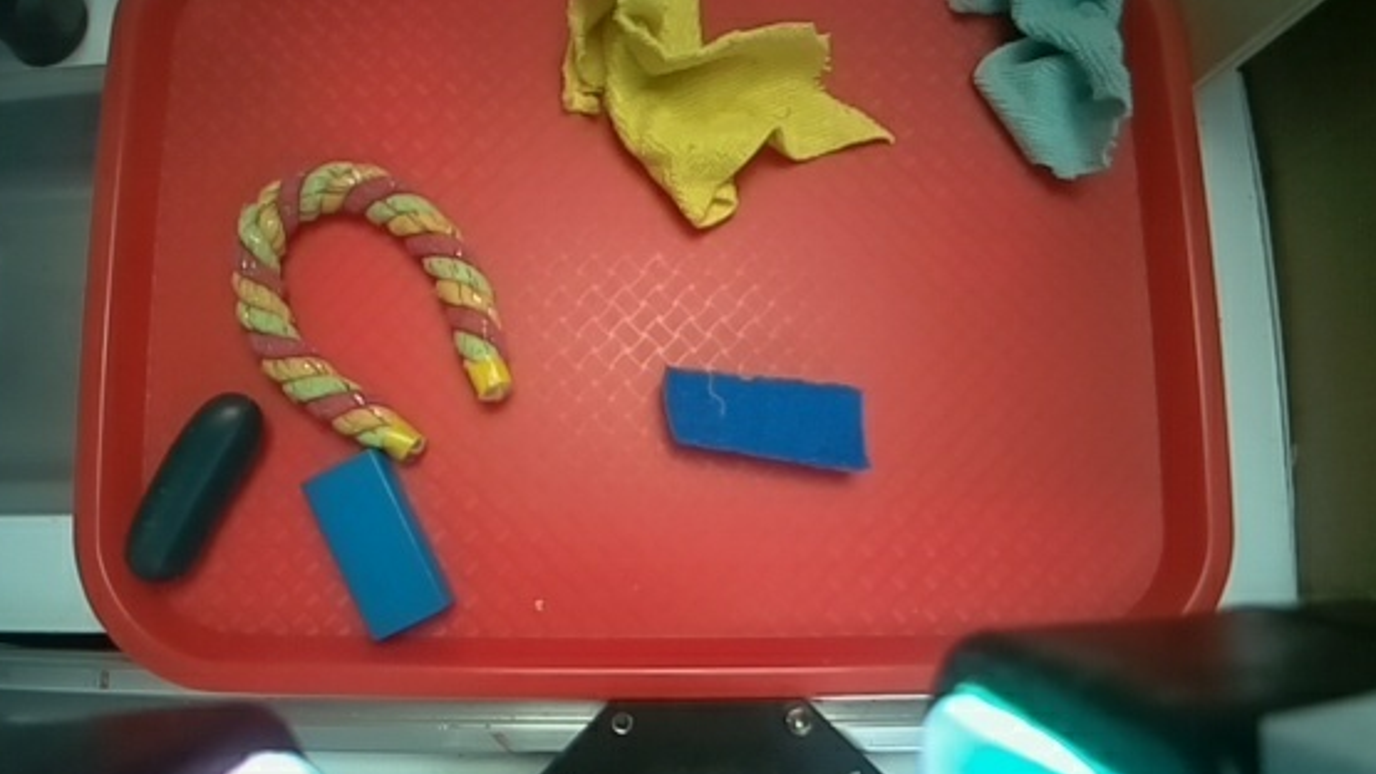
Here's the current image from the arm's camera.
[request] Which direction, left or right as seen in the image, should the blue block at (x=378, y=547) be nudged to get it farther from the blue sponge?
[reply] Left
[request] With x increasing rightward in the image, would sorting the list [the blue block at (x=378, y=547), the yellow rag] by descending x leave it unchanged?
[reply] No
